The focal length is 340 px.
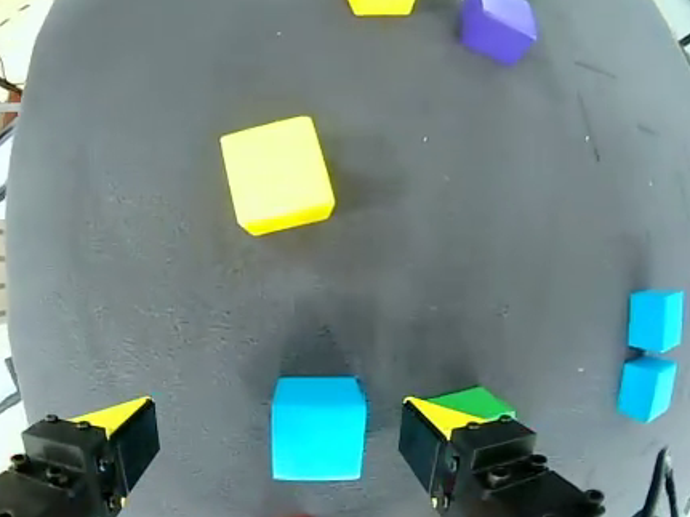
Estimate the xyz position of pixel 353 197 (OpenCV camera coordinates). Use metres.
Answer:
(0.003, -0.023, 0.129)

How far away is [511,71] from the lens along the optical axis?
5.55 inches

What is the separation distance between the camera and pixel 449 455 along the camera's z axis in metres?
0.07

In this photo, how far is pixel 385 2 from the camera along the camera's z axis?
0.13 metres

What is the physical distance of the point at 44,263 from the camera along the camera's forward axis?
0.11m

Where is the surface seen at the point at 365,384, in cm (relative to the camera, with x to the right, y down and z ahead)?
(0.9, 4.9, 12.5)

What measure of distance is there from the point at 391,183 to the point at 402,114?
0.03 m

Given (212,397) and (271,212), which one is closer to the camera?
(271,212)

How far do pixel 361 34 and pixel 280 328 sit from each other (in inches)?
5.38

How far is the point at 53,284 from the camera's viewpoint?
0.375ft

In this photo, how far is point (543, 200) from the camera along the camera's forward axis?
13.7 cm

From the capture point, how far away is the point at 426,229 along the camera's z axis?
131 mm

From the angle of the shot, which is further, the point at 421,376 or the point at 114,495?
the point at 421,376

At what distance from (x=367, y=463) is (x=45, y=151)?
0.713 feet

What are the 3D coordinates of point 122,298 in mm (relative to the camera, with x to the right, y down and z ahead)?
(-91, 15, 118)

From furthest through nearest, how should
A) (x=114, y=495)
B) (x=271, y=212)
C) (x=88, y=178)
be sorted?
(x=88, y=178) → (x=271, y=212) → (x=114, y=495)

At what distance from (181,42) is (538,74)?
0.18 m

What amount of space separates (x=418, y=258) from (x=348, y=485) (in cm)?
10.0

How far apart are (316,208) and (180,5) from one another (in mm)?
144

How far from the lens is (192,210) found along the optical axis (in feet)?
0.40

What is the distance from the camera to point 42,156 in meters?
0.12

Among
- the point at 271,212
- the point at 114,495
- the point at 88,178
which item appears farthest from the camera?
the point at 88,178

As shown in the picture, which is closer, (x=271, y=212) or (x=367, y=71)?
(x=271, y=212)
